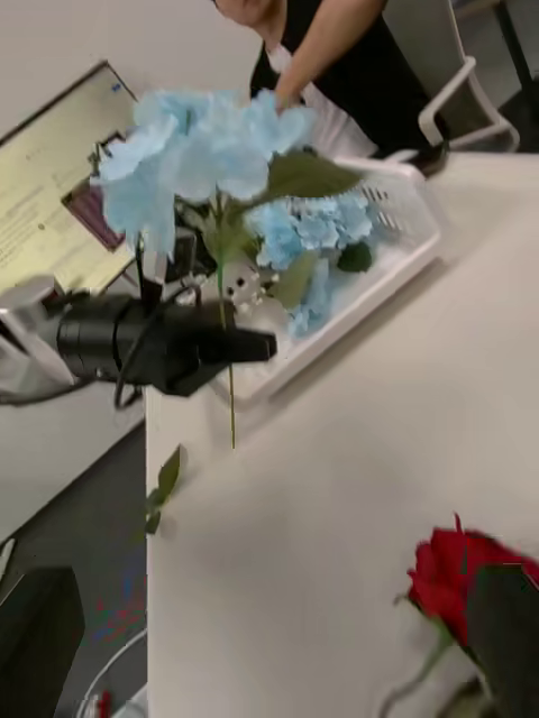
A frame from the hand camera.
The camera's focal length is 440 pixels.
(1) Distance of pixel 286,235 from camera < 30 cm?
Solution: Nope
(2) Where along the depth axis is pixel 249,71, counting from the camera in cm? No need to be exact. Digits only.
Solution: 212
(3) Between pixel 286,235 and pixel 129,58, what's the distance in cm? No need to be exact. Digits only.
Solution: 187
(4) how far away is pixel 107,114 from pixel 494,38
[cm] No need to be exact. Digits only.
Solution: 187
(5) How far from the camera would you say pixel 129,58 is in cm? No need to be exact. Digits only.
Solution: 196
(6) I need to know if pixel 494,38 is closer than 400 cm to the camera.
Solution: Yep
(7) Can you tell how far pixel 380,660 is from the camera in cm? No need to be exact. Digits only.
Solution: 31
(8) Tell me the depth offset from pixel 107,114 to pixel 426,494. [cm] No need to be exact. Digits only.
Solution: -154
